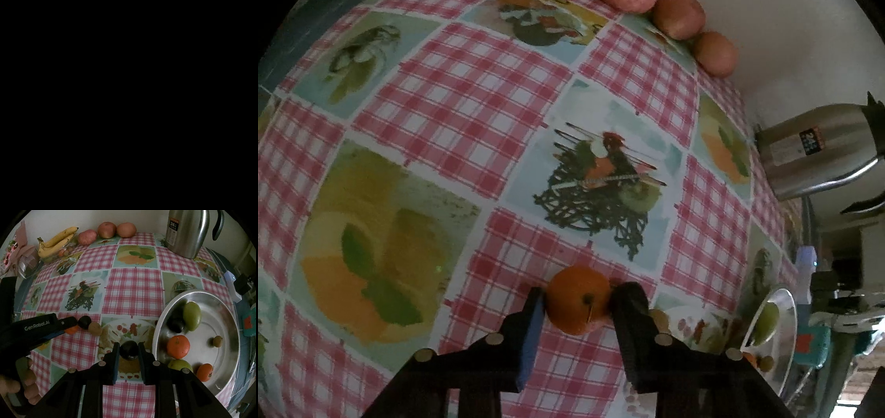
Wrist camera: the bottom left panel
Does the dark plum at 129,351 lie farther from the camera than the table at 133,287?
no
Depth estimate for point 69,246, please.
roughly 25.2 centimeters
Point 134,400 vs point 122,271: is the first one nearer the camera?
yes
